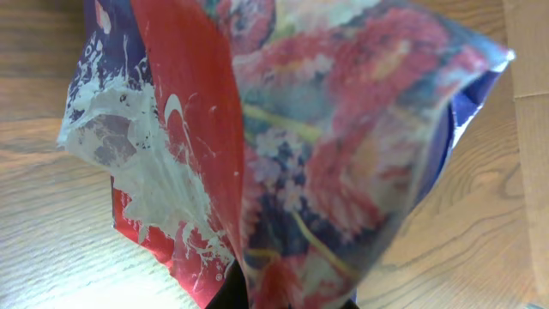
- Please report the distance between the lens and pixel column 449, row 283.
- 38.8 cm
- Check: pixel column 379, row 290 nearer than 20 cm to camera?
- no
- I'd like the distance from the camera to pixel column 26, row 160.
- 15.7 cm
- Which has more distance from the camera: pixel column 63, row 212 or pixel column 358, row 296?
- pixel column 358, row 296
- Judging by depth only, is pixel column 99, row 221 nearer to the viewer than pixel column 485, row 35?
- yes
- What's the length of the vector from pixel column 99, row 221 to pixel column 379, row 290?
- 29.1 cm
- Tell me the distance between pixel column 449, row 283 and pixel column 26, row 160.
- 48.8 cm
